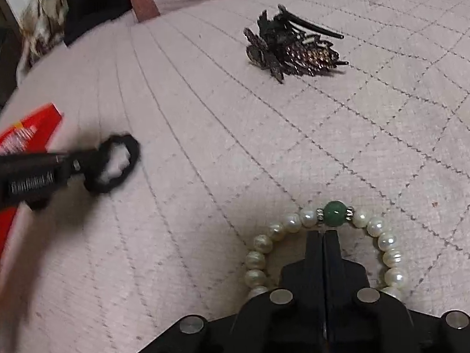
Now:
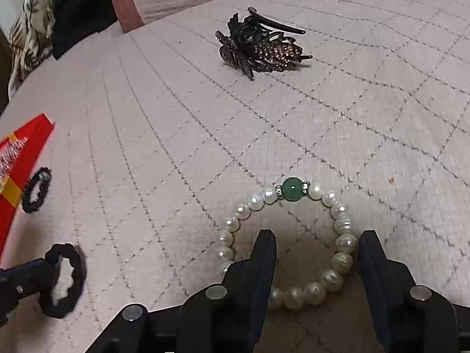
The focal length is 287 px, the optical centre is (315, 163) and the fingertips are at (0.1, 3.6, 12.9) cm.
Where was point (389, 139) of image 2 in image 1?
[432, 160]
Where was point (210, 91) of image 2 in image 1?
[235, 92]
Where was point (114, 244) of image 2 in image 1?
[128, 255]
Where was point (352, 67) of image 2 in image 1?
[389, 78]
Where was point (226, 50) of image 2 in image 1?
[253, 49]
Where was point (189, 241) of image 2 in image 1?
[215, 260]
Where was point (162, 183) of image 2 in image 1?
[182, 192]
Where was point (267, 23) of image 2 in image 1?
[299, 23]
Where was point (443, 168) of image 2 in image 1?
out of view
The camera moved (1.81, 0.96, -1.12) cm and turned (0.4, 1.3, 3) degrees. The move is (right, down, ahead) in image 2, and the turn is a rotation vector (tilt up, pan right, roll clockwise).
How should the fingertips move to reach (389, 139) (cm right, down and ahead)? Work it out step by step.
Same point in image 1: (432, 160)
Lens distortion: too large to triangulate
Estimated depth ~ 16.0 cm
Right of the camera ~ 4.3 cm
Down from the camera ~ -1.4 cm
From the fingertips = (right, down, depth) - fingertips = (4.3, -1.4, 16.0) - (0.1, 3.6, 12.9) = (4.2, -5.0, 3.1) cm
Would closing now pinch that exact spot? no
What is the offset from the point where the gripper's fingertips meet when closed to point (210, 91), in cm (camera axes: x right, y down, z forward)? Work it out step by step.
Same point in image 1: (235, 92)
Lens distortion: too large to triangulate
Estimated depth ~ 22.9 cm
Right of the camera ~ -9.0 cm
Down from the camera ~ -6.2 cm
From the fingertips = (right, down, depth) - fingertips = (-9.0, -6.2, 22.9) - (0.1, 3.6, 12.9) = (-9.1, -9.8, 10.0) cm
Would closing now pinch that exact spot? no
